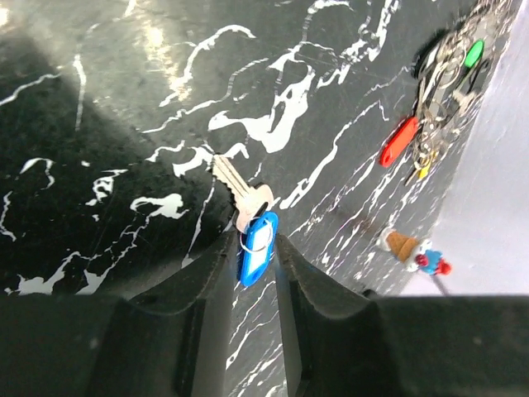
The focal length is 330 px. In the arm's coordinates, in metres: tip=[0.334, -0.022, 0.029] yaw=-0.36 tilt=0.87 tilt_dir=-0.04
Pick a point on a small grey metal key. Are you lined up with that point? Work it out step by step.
Small grey metal key: pixel (250, 198)
Going straight down, the gripper lands at: (247, 236)
Offset right in the image ≈ 0.005 m
Offset up in the image ≈ 0.017 m
Image right, in the arm's axes = (cos(yaw), sin(yaw)) = (cos(-0.36), sin(-0.36)) = (0.936, -0.352)
Image up, in the arm's axes = (-sin(yaw), cos(yaw)) = (0.352, 0.936)
Move = offset right · image right + offset up · image up = 0.005 · (0.936, -0.352) + 0.017 · (0.352, 0.936) = (0.011, 0.014) m
New position = tip + move = (0.334, -0.022) + (0.011, 0.014) = (0.345, -0.008) m
Distance to move = √(0.011² + 0.014²) = 0.018 m
Lined up (within 0.02 m)? 0.018 < 0.02, so yes
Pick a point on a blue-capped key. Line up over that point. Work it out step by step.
Blue-capped key: pixel (259, 236)
Going straight down, the gripper lands at: (247, 236)
Offset right in the image ≈ 0.007 m
Offset up in the image ≈ -0.005 m
Image right, in the arm's axes = (cos(yaw), sin(yaw)) = (cos(-0.36), sin(-0.36)) = (0.936, -0.352)
Image up, in the arm's axes = (-sin(yaw), cos(yaw)) = (0.352, 0.936)
Move = offset right · image right + offset up · image up = 0.007 · (0.936, -0.352) + (-0.005) · (0.352, 0.936) = (0.005, -0.007) m
New position = tip + move = (0.334, -0.022) + (0.005, -0.007) = (0.339, -0.029) m
Distance to move = √(0.005² + (-0.007)²) = 0.009 m
Lined up before moving (within 0.02 m)? 0.009 < 0.02, so yes
